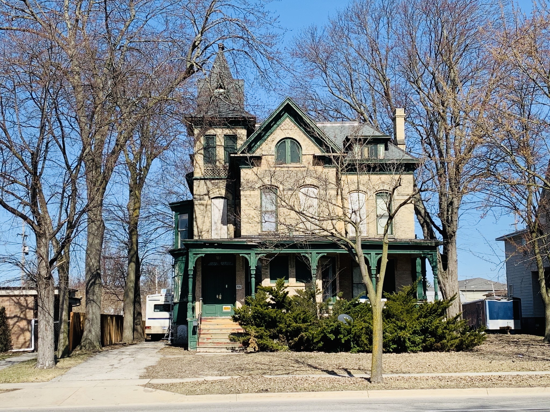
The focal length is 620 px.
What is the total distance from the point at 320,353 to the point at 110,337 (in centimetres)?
1512

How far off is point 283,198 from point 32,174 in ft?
24.7

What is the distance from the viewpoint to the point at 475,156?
18891 millimetres

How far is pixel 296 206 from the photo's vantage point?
26172 mm

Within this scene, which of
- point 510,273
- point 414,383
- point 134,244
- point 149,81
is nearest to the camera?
point 414,383

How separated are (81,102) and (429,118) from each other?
712 inches

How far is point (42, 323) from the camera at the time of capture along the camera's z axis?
18.9m

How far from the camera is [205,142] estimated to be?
102ft

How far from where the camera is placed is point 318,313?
24.1 meters

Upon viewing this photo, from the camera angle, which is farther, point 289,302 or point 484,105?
point 289,302

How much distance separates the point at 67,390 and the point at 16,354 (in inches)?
463

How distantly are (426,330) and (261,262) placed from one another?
925 centimetres

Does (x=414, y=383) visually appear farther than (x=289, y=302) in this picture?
No

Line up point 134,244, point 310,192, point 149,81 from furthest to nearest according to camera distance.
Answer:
point 134,244 > point 310,192 > point 149,81

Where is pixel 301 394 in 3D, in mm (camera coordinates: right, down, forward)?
(596, 4213, 13719)

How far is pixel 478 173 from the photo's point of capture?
19688 mm

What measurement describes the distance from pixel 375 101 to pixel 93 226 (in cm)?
1838

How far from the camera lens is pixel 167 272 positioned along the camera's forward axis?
65688mm

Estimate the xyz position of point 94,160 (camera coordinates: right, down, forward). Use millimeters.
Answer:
(-5830, -1467, 19828)

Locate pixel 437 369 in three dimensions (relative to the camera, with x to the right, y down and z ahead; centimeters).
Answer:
(454, 458, 1725)

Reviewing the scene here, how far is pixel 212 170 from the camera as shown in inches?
1208

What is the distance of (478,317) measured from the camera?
120 feet
